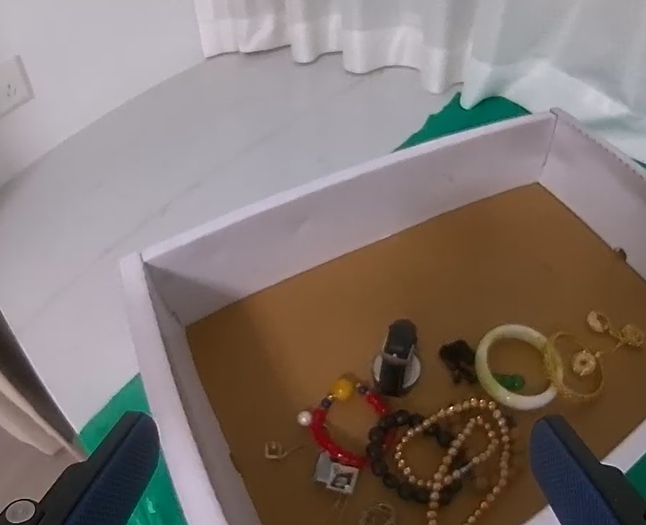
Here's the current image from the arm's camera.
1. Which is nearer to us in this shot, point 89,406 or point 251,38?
Looks like point 89,406.
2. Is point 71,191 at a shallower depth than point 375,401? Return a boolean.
false
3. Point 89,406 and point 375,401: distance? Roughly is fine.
roughly 10 inches
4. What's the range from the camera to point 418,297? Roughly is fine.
Estimated at 15 inches.
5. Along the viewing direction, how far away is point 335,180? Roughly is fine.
About 14 inches from the camera.
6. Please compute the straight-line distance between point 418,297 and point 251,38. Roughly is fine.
Looks like 28 inches.
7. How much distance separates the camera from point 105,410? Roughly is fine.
13 inches from the camera.
